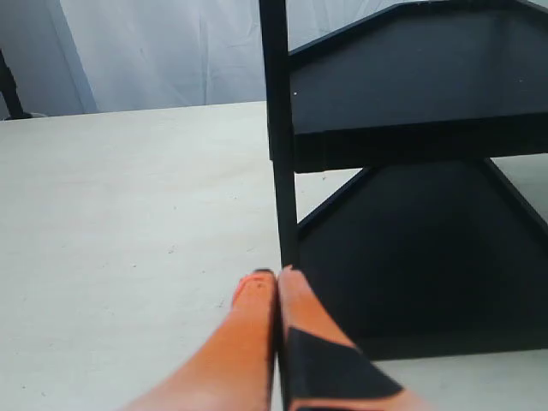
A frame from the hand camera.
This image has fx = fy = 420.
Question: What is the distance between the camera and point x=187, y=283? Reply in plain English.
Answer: Approximately 37.2 cm.

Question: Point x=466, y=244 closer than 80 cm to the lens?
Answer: Yes

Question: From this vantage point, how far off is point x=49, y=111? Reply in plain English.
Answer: 92.6 cm, roughly.

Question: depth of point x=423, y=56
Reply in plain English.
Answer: Maybe 32.3 cm.

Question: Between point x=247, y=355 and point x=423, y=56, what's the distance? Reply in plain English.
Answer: The distance is about 30.5 cm.

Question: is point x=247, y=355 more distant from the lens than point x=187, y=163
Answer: No

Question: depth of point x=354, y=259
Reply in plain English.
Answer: Around 36.7 cm.

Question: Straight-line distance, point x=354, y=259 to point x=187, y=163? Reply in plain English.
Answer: Somewhere around 27.8 cm.

